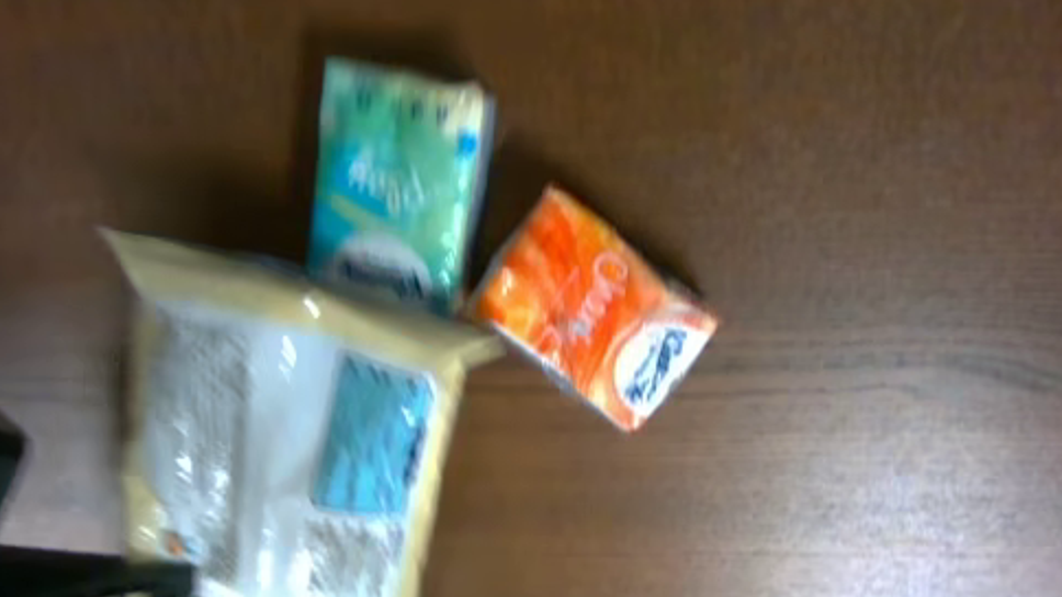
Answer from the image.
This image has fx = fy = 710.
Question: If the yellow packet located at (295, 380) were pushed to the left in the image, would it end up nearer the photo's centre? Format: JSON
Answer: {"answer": "no"}

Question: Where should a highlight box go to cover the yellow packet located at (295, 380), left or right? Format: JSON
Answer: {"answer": "left"}

